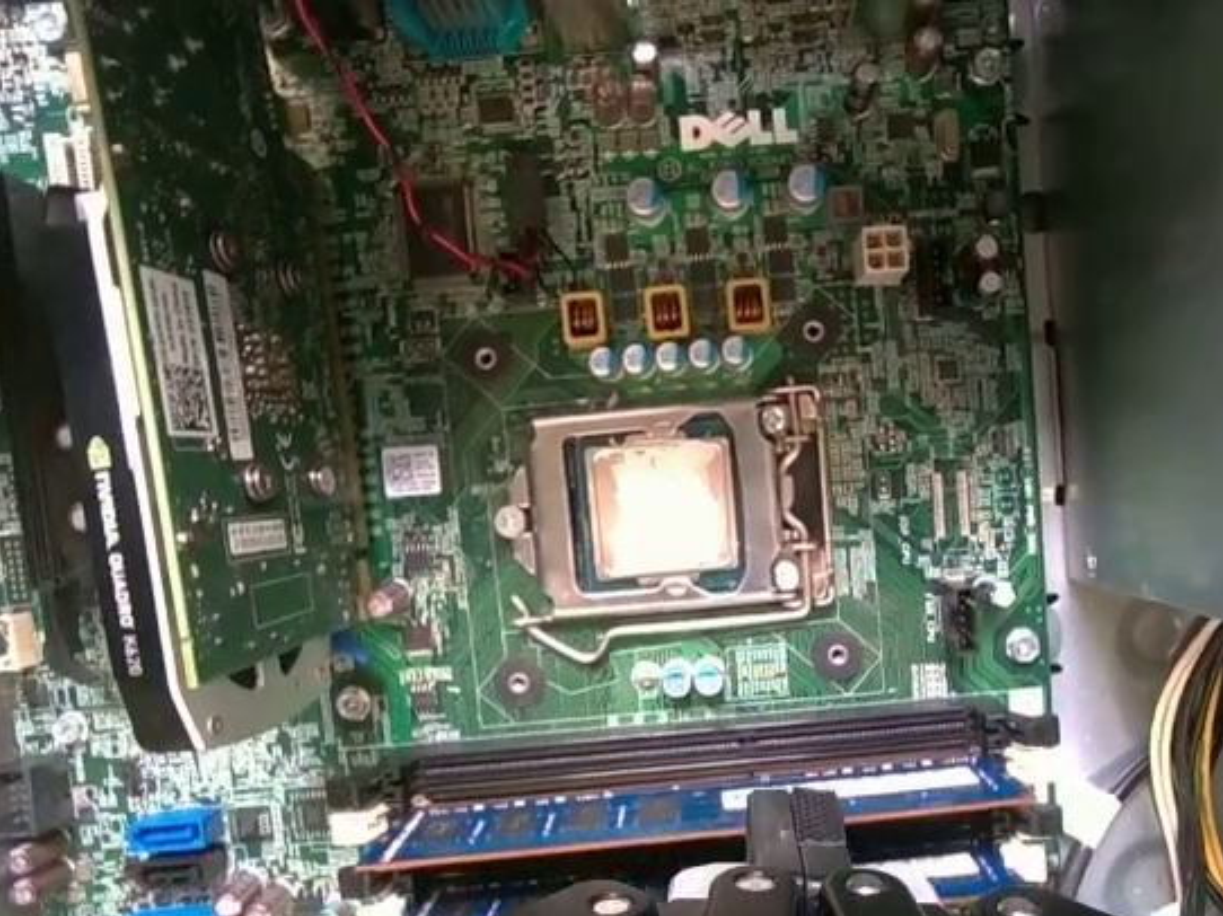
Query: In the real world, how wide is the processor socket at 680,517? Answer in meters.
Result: Around 0.052 meters.
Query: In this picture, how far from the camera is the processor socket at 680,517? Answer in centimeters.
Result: Around 20.1 centimeters.
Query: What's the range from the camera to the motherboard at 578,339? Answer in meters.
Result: Around 0.196 meters.
